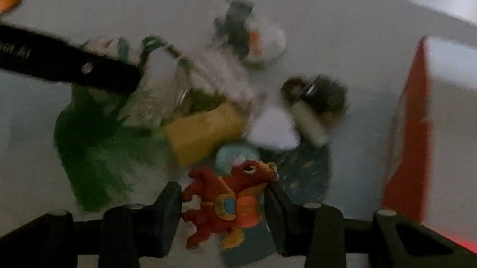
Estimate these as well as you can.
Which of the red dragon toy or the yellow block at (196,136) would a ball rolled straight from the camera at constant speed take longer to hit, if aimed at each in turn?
the yellow block
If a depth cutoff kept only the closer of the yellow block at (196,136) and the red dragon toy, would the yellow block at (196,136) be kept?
no
